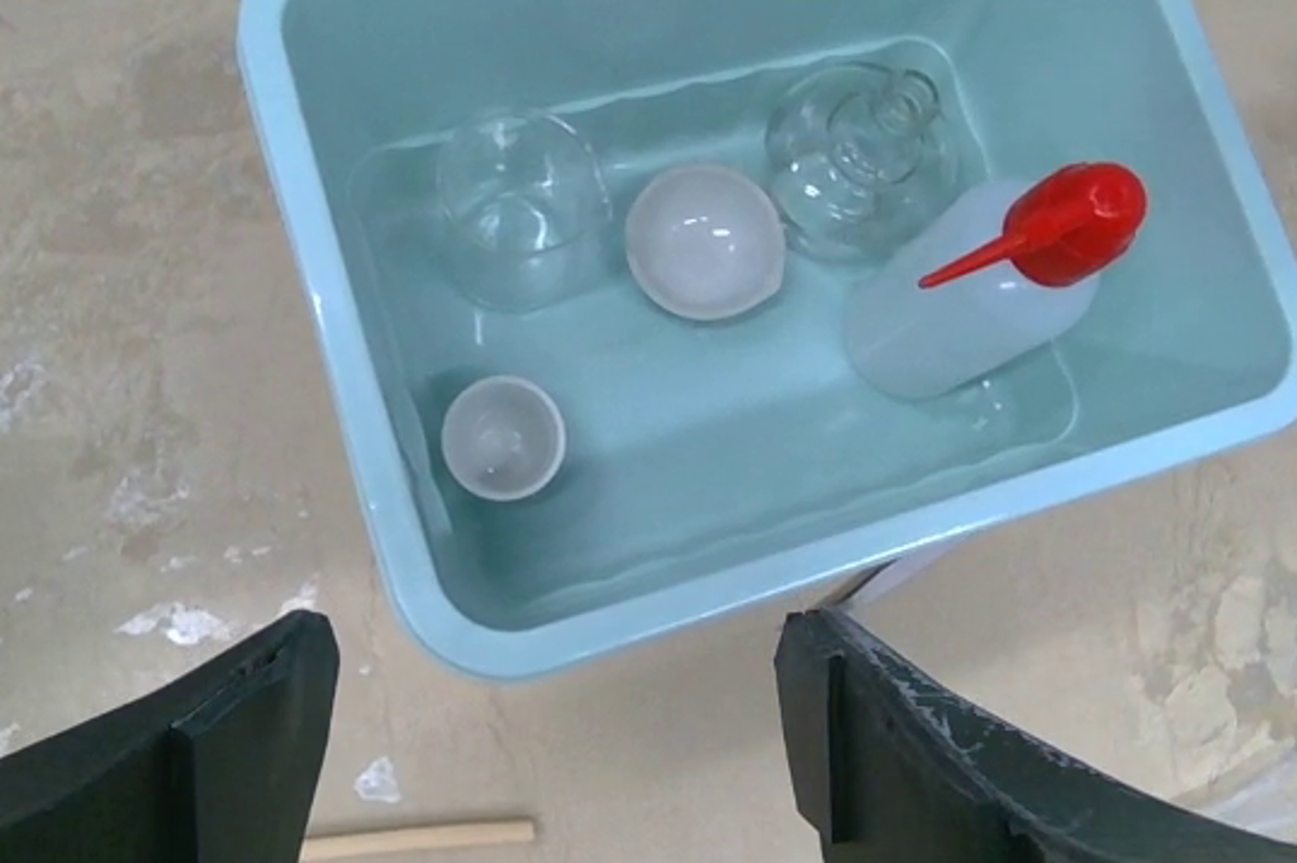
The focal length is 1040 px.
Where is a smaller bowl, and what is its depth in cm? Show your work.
Pixel: (500, 439)
Edge pixels: (503, 374), (503, 502)
Size in the image = 502 - 374 = 128 px
Real size ~ 4.7 cm
Distance = focal length * real size / size in the image = 1040 * 4.7 / 128 = 38.2 cm
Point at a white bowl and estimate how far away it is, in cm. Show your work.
Pixel: (705, 244)
Edge pixels: (626, 262), (781, 223)
Size in the image = sqrt((781 - 626)**2 + (262 - 223)**2) = 160 px
Real size ~ 6.6 cm
Distance = focal length * real size / size in the image = 1040 * 6.6 / 160 = 42.9 cm
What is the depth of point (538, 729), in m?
0.399
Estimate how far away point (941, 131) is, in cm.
41.1
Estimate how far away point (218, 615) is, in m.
0.387
